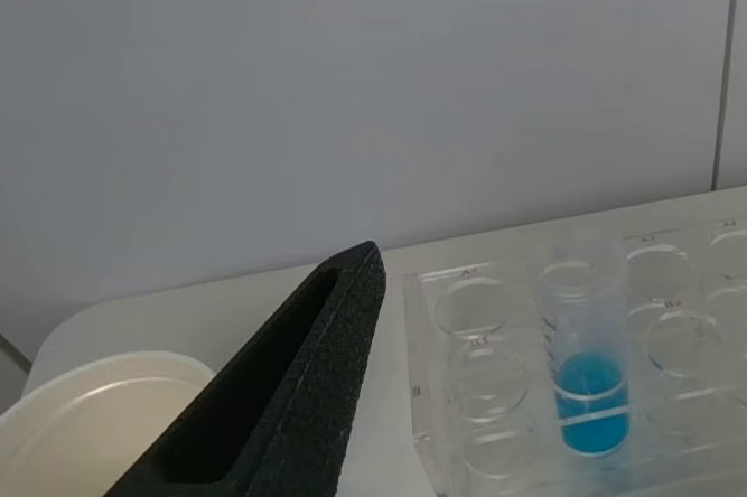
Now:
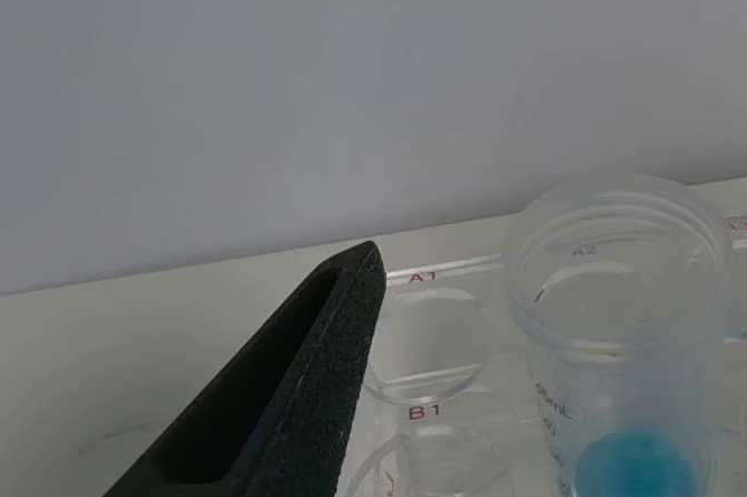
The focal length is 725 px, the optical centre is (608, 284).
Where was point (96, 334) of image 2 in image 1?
[239, 301]
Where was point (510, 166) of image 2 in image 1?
[514, 188]
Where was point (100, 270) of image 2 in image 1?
[235, 258]
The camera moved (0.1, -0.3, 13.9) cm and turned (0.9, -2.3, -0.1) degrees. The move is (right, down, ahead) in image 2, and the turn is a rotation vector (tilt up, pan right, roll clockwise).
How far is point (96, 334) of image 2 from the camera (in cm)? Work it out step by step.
In image 1: (239, 301)
Lens distortion: small
Without the rotation = (239, 301) rotated by (-0.9, 2.3, 0.1) degrees = (275, 311)
Shift in x = 275 - 96 = 179 px
Pixels from centre = 275 - 608 = -333 px
Depth = (focal length × move right - pixels from centre × move ahead) / shift = (725 × 0.1 - (-333) × 13.9) / 179 = (72.5 - (-4628.7)) / 179 = 4701.2 / 179 = 26.3 cm
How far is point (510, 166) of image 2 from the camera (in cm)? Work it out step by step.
In image 1: (514, 188)
Lens distortion: small
Without the rotation = (514, 188) rotated by (-0.9, 2.3, 0.1) degrees = (544, 200)
Shift in x = 544 - 510 = 34 px
Pixels from centre = 544 - 608 = -64 px
Depth = (focal length × move right - pixels from centre × move ahead) / shift = (725 × 0.1 - (-64) × 13.9) / 34 = (72.5 - (-889.6)) / 34 = 962.1 / 34 = 28.3 cm
